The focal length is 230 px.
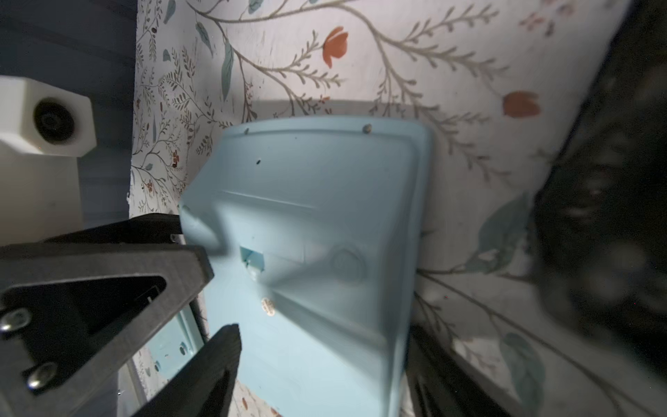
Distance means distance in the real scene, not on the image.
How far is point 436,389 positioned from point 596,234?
0.06 meters

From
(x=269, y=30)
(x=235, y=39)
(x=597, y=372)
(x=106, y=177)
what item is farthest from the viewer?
(x=106, y=177)

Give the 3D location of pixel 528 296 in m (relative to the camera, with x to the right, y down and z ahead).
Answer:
(0.063, 0.026, 0.071)

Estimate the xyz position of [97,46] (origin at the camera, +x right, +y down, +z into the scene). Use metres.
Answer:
(-0.289, -0.188, 0.299)

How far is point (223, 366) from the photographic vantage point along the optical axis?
8.0 cm

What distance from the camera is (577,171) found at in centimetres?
6.1

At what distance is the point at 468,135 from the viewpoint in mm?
79

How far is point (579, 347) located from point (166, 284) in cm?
14.3

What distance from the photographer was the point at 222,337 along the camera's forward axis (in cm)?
8.3

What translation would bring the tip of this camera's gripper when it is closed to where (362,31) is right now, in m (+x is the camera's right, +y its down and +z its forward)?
(0.017, -0.120, 0.005)

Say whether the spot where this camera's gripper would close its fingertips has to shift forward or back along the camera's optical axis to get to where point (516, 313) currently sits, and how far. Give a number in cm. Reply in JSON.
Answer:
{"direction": "back", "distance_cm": 2.2}

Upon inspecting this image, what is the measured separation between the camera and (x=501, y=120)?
7.3cm

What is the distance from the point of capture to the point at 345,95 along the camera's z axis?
10.8cm

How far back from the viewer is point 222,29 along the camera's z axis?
170mm

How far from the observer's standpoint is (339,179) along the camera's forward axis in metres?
0.09

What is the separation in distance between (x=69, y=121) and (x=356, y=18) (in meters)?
0.15

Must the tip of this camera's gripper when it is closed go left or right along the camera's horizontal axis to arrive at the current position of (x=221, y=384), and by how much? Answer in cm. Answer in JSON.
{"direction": "left", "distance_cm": 3.6}

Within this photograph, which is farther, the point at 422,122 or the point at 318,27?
the point at 318,27

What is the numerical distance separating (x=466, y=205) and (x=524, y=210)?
15 mm

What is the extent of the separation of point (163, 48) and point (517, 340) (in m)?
0.34

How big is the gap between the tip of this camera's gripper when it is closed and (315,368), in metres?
0.02

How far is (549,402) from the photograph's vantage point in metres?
0.07

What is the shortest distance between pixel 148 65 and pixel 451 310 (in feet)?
1.20

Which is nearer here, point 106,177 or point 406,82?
point 406,82

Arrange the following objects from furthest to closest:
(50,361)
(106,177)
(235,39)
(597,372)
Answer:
(106,177) > (235,39) > (50,361) > (597,372)

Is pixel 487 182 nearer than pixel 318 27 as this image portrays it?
Yes

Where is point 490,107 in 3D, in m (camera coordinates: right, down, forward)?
(0.054, -0.029, 0.074)
